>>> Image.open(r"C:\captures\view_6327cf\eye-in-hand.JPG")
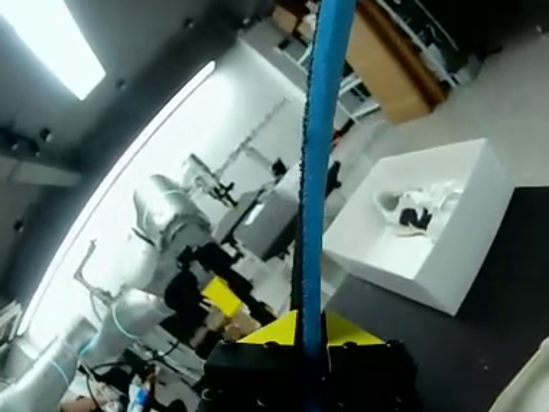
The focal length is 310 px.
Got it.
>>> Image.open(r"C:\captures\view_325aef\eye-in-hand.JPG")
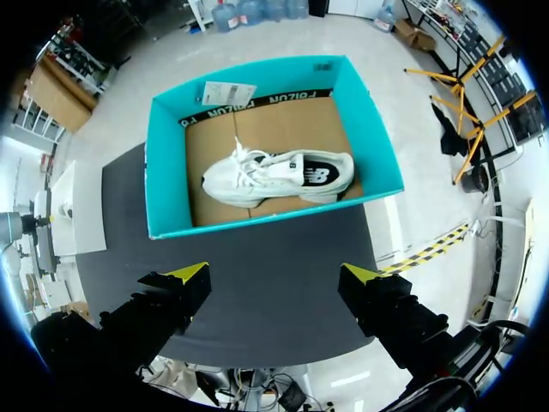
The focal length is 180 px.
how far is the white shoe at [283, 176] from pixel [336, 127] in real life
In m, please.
0.2m.

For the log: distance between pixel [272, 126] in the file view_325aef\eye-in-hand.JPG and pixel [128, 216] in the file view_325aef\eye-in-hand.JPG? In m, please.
0.5m.

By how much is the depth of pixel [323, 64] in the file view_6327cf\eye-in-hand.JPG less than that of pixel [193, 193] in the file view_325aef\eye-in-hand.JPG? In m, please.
0.3m.

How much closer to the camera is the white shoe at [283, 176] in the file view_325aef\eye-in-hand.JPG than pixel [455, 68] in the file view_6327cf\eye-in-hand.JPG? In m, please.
2.3m.

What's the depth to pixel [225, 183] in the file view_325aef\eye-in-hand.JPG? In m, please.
0.3m.

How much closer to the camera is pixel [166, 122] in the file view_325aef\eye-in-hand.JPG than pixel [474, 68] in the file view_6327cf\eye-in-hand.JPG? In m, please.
2.2m.

